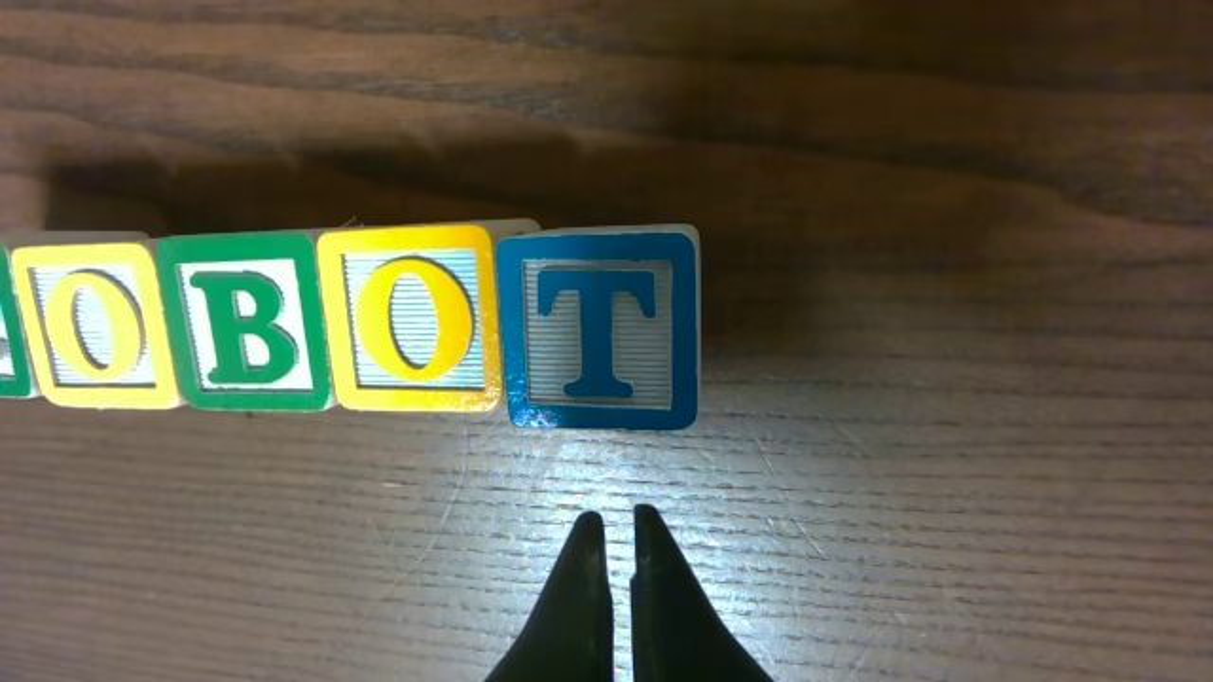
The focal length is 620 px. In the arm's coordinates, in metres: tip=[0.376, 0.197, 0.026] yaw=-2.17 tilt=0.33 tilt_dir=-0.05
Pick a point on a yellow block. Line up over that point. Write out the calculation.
Yellow block: pixel (414, 341)
Going straight down, the gripper lands at: (629, 480)
Error right in the picture ≈ -0.031 m
Error up in the picture ≈ 0.032 m
Picture right, in the arm's axes = (cos(yaw), sin(yaw)) = (cos(-2.17), sin(-2.17)) = (-0.564, -0.826)
Picture up, in the arm's axes = (-sin(yaw), cos(yaw)) = (0.826, -0.564)
Move = error right · picture right + error up · picture up = -0.031 · (-0.564, -0.826) + 0.032 · (0.826, -0.564) = (0.044, 0.008) m
Target = tip + move = (0.376, 0.197) + (0.044, 0.008) = (0.420, 0.205) m
Length of the move = √(0.044² + 0.008²) = 0.045 m
Already lined up (within 0.02 m)? 0.045 ≥ 0.02, so no
